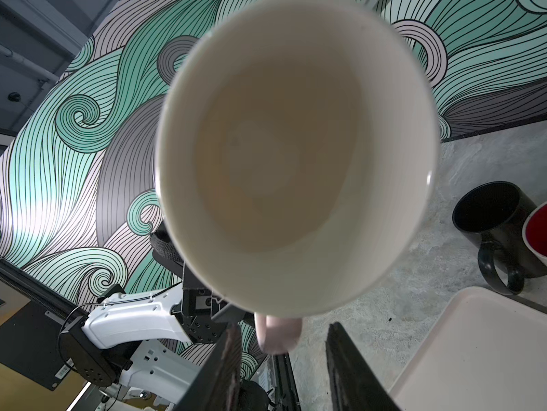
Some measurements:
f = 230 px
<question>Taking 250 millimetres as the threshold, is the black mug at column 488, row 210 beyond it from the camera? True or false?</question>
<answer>true</answer>
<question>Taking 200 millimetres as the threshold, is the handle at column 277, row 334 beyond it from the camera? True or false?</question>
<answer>false</answer>
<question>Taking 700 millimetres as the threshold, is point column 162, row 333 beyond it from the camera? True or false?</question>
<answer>false</answer>
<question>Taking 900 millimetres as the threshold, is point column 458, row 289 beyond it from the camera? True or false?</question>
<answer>false</answer>
